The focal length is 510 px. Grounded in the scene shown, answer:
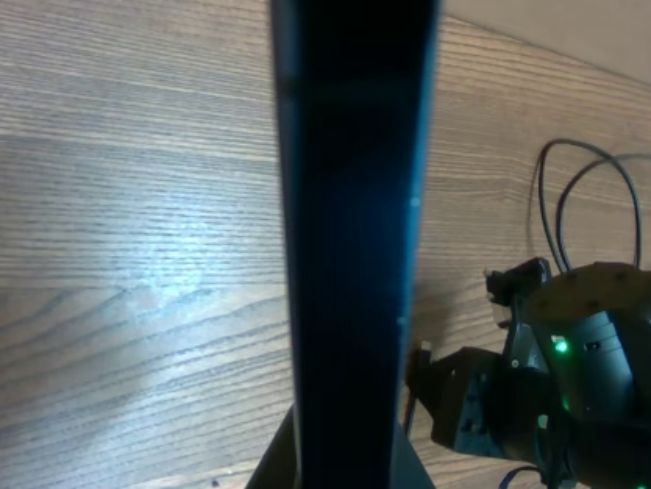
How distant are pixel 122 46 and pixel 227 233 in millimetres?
139

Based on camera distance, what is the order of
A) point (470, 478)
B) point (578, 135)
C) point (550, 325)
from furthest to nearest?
point (578, 135)
point (470, 478)
point (550, 325)

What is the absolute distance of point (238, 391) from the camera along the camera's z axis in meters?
0.349

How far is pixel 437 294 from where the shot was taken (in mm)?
442

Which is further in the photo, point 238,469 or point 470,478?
point 470,478

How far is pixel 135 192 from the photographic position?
33.0 cm

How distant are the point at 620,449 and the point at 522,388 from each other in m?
0.070

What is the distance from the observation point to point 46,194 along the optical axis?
306 mm

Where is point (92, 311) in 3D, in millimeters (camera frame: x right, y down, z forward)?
(-140, 41, 312)

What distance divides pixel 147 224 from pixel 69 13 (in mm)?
139

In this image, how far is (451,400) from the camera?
0.317 m

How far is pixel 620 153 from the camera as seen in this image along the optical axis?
603 mm

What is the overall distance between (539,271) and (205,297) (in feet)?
0.729

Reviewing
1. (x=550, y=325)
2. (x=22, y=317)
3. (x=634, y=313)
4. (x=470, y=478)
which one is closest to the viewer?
(x=634, y=313)

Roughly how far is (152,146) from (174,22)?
9.0 centimetres

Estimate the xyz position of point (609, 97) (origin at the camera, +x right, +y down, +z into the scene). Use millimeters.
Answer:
(348, -180, 603)

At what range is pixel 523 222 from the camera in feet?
1.658

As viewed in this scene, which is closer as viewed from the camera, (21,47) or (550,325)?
(550,325)

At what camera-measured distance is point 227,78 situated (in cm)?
36.9

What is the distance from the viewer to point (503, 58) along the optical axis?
0.516 metres

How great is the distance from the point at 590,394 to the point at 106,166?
0.993 feet

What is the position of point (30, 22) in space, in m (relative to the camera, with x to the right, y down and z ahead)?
(-0.177, -0.133, 0.312)

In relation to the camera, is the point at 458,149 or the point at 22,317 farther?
the point at 458,149
